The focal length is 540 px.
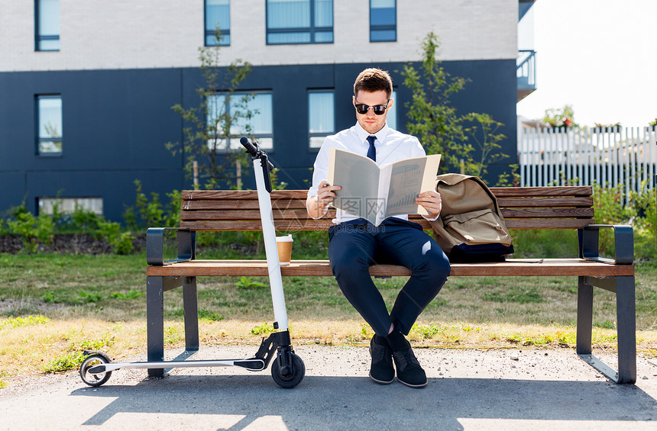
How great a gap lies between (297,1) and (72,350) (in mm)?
11270

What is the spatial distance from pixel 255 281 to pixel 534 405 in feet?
13.8

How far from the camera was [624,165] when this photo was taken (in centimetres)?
1270

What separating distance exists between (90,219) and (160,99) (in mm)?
3768

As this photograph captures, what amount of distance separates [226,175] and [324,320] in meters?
7.29

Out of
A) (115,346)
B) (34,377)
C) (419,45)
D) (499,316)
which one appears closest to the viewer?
(34,377)

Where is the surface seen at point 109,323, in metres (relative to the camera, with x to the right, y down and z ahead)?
(-1.71, 0.85, 4.18)

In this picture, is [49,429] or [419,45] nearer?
[49,429]

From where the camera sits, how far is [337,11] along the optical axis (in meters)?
12.6

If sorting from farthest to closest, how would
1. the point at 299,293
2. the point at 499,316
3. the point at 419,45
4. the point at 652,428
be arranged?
the point at 419,45, the point at 299,293, the point at 499,316, the point at 652,428

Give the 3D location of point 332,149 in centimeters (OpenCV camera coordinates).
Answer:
(2, -31, 256)

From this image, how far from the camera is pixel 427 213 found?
2.91m

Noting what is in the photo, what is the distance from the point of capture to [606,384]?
2746mm

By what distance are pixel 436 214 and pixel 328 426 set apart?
1.26 meters

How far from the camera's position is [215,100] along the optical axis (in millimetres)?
11297

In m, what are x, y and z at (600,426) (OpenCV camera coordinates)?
(1.13, 0.87, 2.22)

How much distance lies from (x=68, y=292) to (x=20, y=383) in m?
3.05

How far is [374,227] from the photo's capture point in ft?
9.60

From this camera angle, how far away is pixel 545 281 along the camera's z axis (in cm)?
651

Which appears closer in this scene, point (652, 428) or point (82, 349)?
point (652, 428)

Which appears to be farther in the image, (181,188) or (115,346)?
(181,188)

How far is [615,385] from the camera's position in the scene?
2719 millimetres

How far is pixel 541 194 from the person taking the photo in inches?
136
